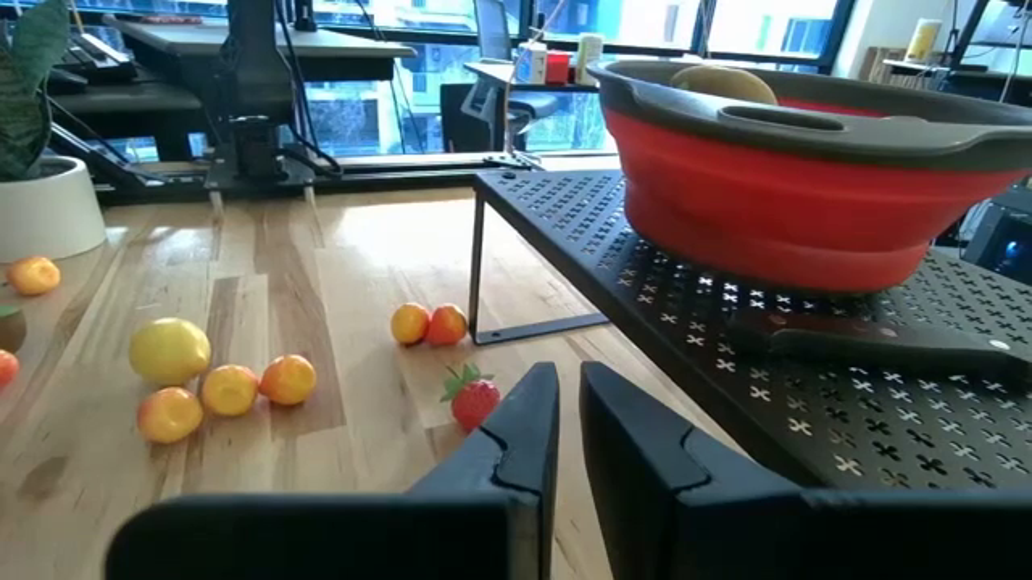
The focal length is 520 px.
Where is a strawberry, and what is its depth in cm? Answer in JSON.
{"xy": [471, 392], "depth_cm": 32.3}
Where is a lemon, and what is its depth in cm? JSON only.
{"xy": [170, 347], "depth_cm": 32.9}
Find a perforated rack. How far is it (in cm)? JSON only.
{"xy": [855, 427], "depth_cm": 15.2}
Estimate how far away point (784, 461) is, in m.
0.144
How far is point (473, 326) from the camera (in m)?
0.410
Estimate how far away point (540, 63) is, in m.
2.336
